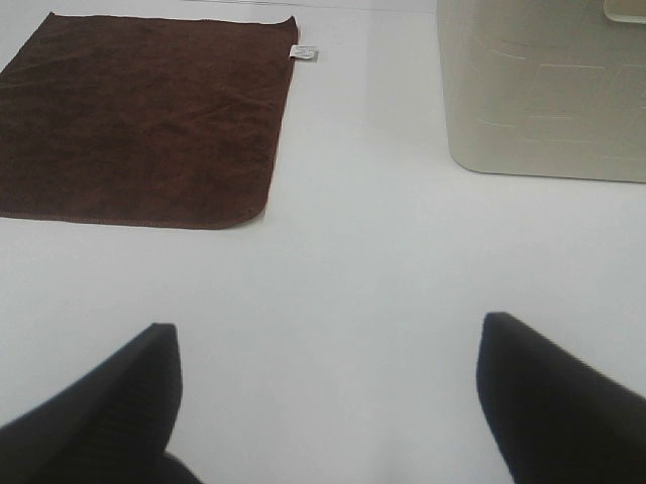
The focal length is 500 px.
> Please tell me whether the spot at (377, 68) or the spot at (643, 132) is farther from the camera.
the spot at (377, 68)
> When you look at this photo, can you tell me which of the two, the spot at (7, 37) or the spot at (99, 433), is positioned farther away from the camera that took it?
the spot at (7, 37)
> Can you tell how far the spot at (327, 217) is from the camera?
about 448 mm
> The spot at (548, 107) or the spot at (309, 394), which one's closer?
the spot at (309, 394)
